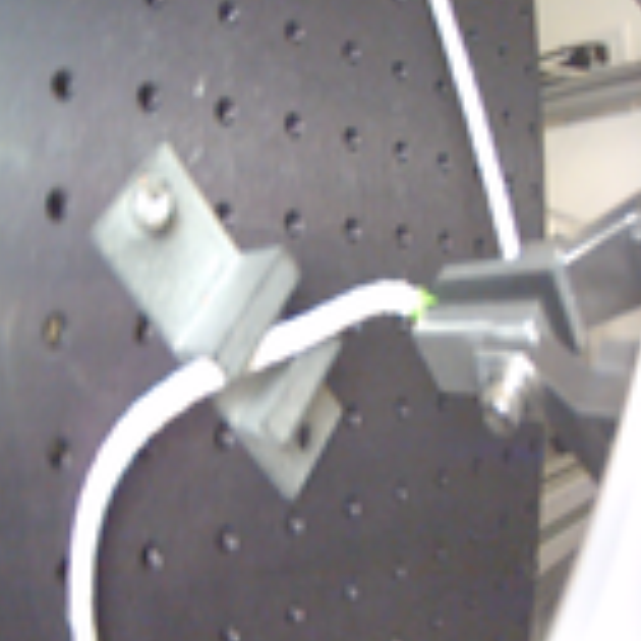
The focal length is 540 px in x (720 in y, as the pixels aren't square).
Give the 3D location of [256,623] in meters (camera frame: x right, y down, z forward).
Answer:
(-0.021, 0.075, 0.164)

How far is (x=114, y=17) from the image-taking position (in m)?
0.14

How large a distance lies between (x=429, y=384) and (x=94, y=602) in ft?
0.45

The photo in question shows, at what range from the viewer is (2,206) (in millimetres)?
120

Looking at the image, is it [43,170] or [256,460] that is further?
[256,460]

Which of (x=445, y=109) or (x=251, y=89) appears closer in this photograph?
(x=251, y=89)

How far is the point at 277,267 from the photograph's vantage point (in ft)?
0.44

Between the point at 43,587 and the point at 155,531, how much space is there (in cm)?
3.5

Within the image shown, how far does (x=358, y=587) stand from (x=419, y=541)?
0.03 m

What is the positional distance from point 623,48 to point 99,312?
115.1 centimetres

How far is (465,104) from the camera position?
0.684ft

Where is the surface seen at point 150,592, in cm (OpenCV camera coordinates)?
(-5.0, 6.0, 14.3)

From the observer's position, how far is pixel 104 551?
135 mm

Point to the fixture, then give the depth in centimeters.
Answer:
[200, 261], 15.0 centimeters

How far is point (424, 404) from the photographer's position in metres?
0.21

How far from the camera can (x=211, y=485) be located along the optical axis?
0.15 meters

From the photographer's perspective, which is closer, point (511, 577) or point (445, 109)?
point (445, 109)

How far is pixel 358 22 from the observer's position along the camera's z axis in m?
0.19
